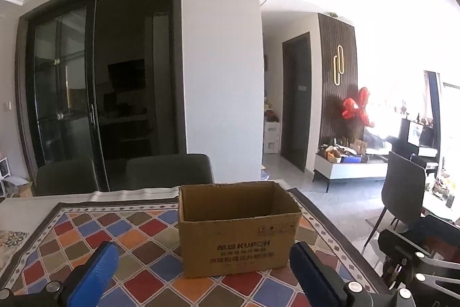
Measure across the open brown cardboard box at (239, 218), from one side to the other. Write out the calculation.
Actual size ≈ 20.7 cm
Opposite edges: (237, 182), (242, 273)
Size in the image = √((242 − 237)² + (273 − 182)²) = 91 px
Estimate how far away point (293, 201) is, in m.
0.40
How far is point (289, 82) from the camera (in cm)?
306.3
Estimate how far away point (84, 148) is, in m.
1.59
